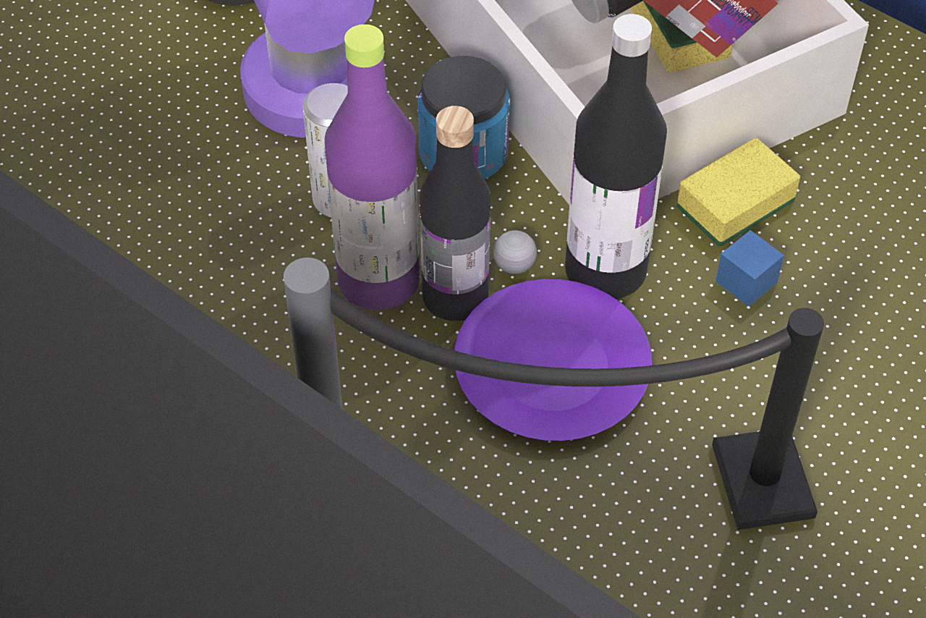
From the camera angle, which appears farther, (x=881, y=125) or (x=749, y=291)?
(x=881, y=125)

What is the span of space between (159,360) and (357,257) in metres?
0.437

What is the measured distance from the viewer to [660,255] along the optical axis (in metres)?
1.581

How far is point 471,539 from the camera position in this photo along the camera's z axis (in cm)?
93.1

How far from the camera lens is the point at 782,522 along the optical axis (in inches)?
55.37

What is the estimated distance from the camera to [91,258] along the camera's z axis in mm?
1048

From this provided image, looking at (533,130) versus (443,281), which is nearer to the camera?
(443,281)

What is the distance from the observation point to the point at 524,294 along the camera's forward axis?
153.6 centimetres

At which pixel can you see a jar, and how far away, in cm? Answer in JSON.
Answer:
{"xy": [472, 93], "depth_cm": 157.3}

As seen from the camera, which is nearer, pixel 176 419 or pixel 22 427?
pixel 176 419

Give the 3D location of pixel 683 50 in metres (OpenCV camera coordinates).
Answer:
(0.219, -0.257, 1.695)

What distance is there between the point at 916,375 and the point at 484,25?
0.515 metres

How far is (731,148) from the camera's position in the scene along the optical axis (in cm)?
162.4

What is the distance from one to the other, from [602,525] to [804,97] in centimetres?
48.5

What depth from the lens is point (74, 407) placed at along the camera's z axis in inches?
48.96

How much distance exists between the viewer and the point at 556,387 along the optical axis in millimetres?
1487

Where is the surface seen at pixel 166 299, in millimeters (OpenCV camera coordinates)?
(-179, -6, 1029)

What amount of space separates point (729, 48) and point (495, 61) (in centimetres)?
25.2
